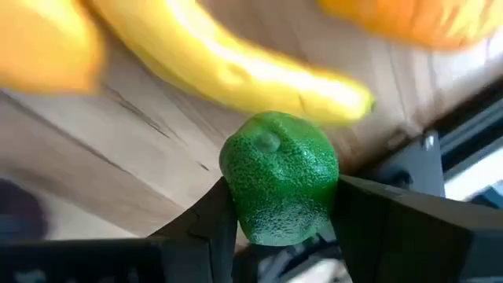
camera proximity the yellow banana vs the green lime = green lime
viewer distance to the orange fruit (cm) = 11
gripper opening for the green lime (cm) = 4
